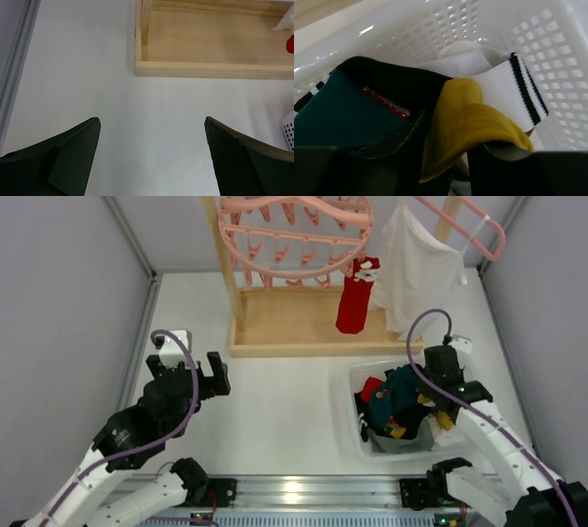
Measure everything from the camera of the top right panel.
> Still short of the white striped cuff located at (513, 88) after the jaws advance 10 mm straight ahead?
Yes.
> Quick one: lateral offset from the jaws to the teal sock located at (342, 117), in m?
0.070 m left.
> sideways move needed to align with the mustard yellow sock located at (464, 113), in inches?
0.5 in right.
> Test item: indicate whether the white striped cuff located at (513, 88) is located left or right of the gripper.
Right.
